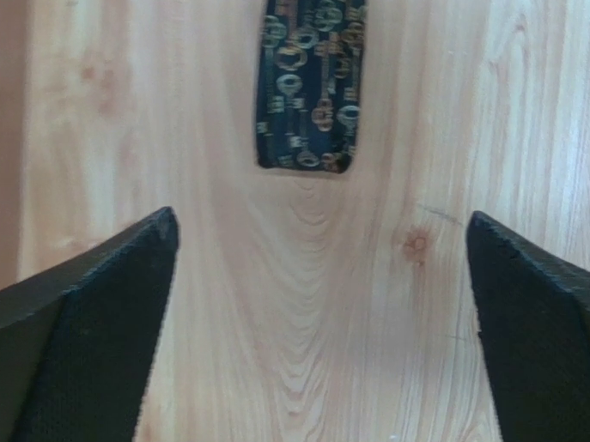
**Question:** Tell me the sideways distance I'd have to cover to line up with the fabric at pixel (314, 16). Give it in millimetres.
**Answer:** left by 4 mm

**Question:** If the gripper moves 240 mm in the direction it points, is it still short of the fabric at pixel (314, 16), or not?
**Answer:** no

